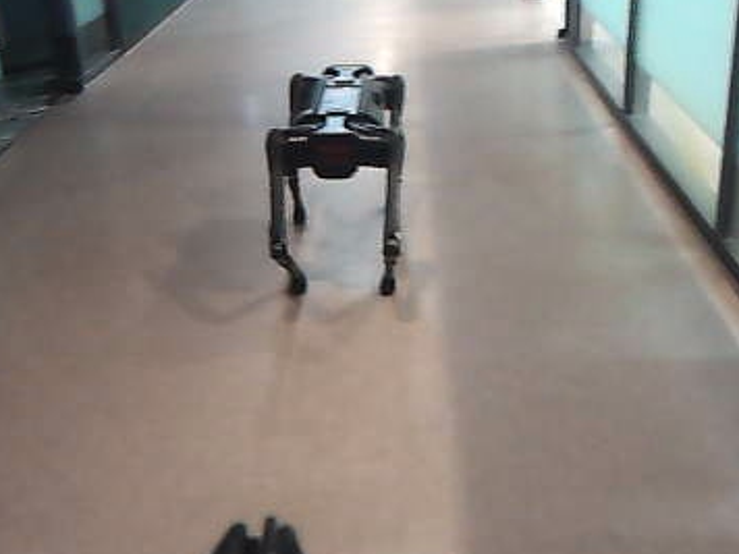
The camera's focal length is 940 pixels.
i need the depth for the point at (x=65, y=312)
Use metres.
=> 2.400 m
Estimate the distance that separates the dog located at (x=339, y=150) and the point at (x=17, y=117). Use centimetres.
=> 228.6 cm
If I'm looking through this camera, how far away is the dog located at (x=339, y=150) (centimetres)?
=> 215.7 cm
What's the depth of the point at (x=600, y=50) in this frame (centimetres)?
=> 434.8 cm
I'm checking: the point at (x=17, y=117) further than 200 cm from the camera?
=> yes
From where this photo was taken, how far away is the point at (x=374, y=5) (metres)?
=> 5.553 m
